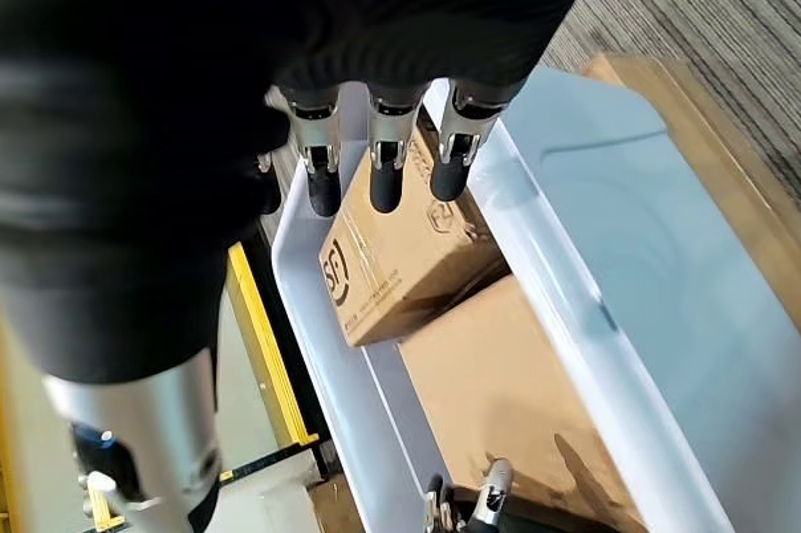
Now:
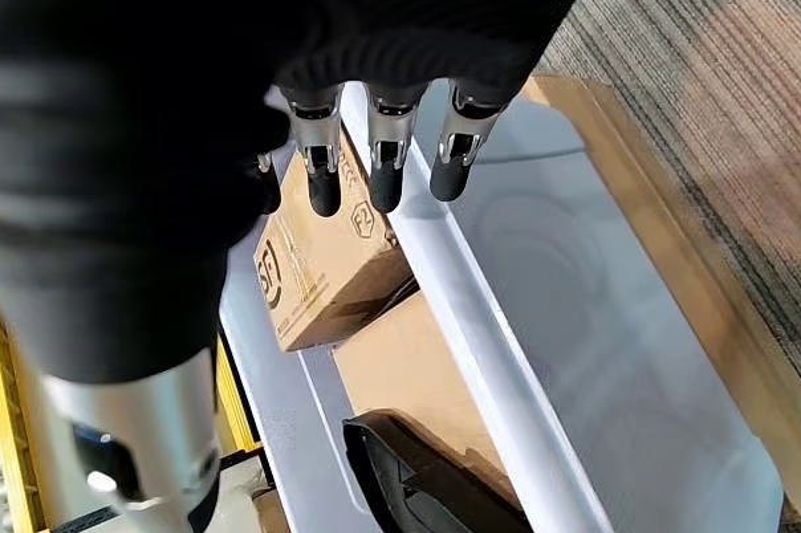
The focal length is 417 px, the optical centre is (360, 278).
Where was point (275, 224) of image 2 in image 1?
[342, 224]
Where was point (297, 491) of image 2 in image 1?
[363, 477]
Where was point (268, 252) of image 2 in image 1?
[335, 251]
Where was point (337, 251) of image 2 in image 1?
[410, 246]
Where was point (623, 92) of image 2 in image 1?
[703, 68]
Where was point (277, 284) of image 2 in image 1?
[345, 281]
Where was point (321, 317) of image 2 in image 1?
[391, 312]
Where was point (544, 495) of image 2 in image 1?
[658, 488]
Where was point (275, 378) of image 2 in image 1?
[341, 372]
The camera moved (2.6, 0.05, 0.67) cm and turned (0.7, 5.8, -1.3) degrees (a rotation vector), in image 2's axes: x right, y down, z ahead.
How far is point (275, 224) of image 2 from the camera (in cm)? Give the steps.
Same point in image 1: (342, 224)
Lens distortion: small
Corrected for the turn = (342, 224) rotated by (-0.7, -5.8, 1.3) degrees = (301, 228)
Parallax in x = 301 − 275 = 26 px
Pixels from centre = 301 − 360 = -59 px
Depth = (focal length × move right − pixels from centre × move ahead) / parallax = (417 × 2.6 − (-59) × 0.67) / 26 = (1084.2 − (-39.53)) / 26 = 1123.73 / 26 = 43.2 cm
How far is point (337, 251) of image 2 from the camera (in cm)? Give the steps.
Same point in image 1: (410, 246)
Lens distortion: small
Corrected for the turn = (410, 246) rotated by (-0.7, -5.8, 1.3) degrees = (368, 252)
Parallax in x = 368 − 337 = 31 px
Pixels from centre = 368 − 360 = 8 px
Depth = (focal length × move right − pixels from centre × move ahead) / parallax = (417 × 2.6 − 8 × 0.67) / 31 = (1084.2 − 5.36) / 31 = 1078.84 / 31 = 34.8 cm
